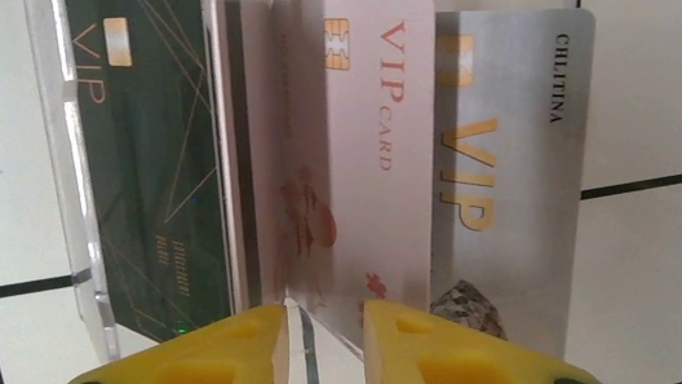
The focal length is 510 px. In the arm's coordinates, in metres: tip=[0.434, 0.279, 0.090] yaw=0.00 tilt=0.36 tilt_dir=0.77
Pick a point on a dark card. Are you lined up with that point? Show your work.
Dark card: pixel (149, 160)
Going straight down, the gripper lands at: (290, 256)
Gap right in the picture ≈ -0.030 m
Gap up in the picture ≈ 0.025 m
Picture right, in the arm's axes = (cos(yaw), sin(yaw)) = (cos(0.00), sin(0.00)) = (1.000, 0.000)
Picture up, in the arm's axes = (-sin(yaw), cos(yaw)) = (0.000, 1.000)
Move = gap right · picture right + gap up · picture up = -0.030 · (1.000, 0.000) + 0.025 · (0.000, 1.000) = (-0.030, 0.025) m
Goal = tip + move = (0.434, 0.279) + (-0.030, 0.025) = (0.404, 0.304) m
Length of the move = √((-0.030)² + 0.025²) = 0.039 m
Lined up (within 0.02 m)? 0.039 ≥ 0.02, so no
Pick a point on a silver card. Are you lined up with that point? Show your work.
Silver card: pixel (516, 188)
Going straight down, the gripper lands at: (290, 256)
Gap right in the picture ≈ 0.048 m
Gap up in the picture ≈ 0.018 m
Picture right, in the arm's axes = (cos(yaw), sin(yaw)) = (cos(0.00), sin(0.00)) = (1.000, 0.000)
Picture up, in the arm's axes = (-sin(yaw), cos(yaw)) = (0.000, 1.000)
Move = gap right · picture right + gap up · picture up = 0.048 · (1.000, 0.000) + 0.018 · (0.000, 1.000) = (0.048, 0.018) m
Goal = tip + move = (0.434, 0.279) + (0.048, 0.018) = (0.482, 0.297) m
Length of the move = √(0.048² + 0.018²) = 0.051 m
Lined up (within 0.02 m)? 0.051 ≥ 0.02, so no
